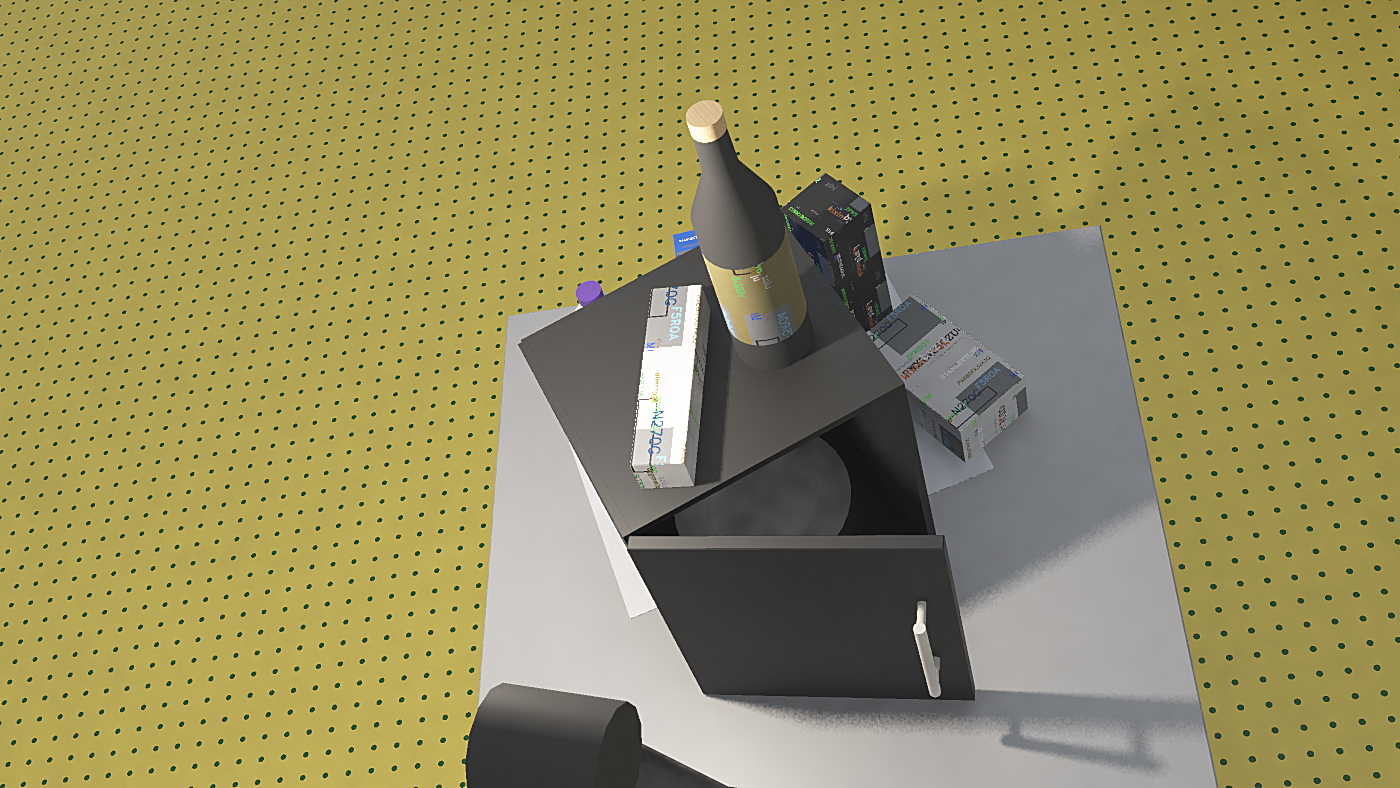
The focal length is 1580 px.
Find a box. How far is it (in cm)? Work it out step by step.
Pixel: (671, 388)
Edges: (640, 384), (702, 389)
Span in pixels = √((702 − 640)² + (389 − 384)²) = 62 px
Real span ≈ 5.7 cm
Depth = focal length × real span / span in pixels = 1580 × 5.7 / 62 = 145.3 cm
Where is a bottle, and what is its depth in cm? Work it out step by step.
Pixel: (746, 249)
Edges: (700, 248), (783, 221)
Span in pixels = √((783 − 700)² + (248 − 221)²) = 87 px
Real span ≈ 7.4 cm
Depth = focal length × real span / span in pixels = 1580 × 7.4 / 87 = 134.4 cm
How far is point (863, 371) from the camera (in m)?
1.454
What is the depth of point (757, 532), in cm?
173.3
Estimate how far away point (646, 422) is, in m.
1.425
